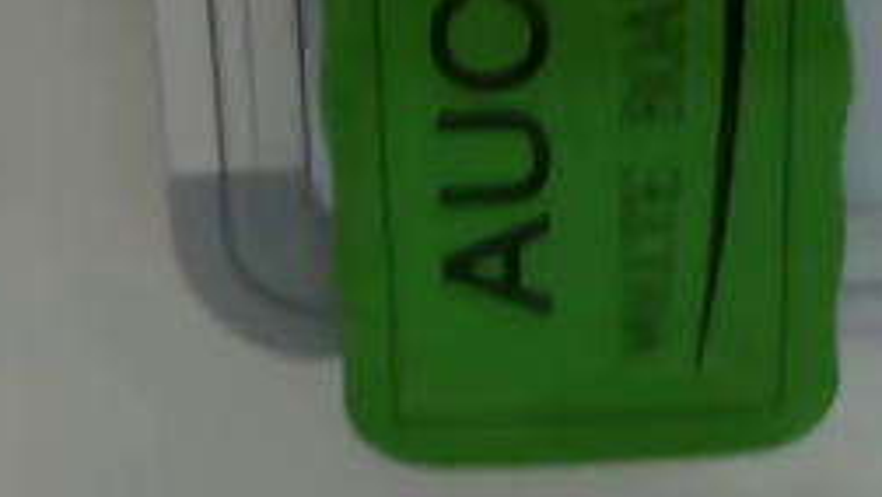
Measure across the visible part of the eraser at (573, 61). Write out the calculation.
Physical span ≈ 5.6 cm
Edges: (323, 61), (852, 61)
Span in the image = 852 − 323 = 529 px
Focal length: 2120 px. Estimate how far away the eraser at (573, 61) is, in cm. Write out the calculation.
Distance from the camera = focal length × physical span / span in the image = 2120 × 5.6 / 529 = 22.4 cm
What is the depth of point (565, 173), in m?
0.234
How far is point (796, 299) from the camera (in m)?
0.237
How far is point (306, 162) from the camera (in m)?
0.259
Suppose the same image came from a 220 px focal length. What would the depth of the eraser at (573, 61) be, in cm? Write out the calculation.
Distance from the camera = focal length × physical span / span in the image = 220 × 5.6 / 529 = 2.3 cm
